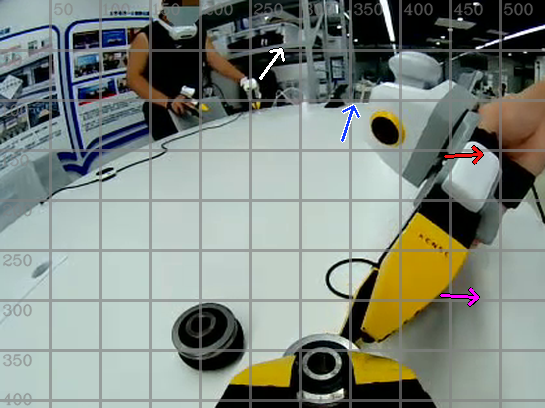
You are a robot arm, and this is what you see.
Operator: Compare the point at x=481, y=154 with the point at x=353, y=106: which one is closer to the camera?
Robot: The point at x=481, y=154.
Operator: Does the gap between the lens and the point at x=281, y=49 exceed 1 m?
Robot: Yes.
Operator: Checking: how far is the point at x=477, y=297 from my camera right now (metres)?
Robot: 0.14 m.
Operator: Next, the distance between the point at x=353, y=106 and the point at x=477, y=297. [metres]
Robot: 1.26 m.
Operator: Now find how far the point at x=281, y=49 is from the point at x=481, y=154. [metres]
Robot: 2.29 m.
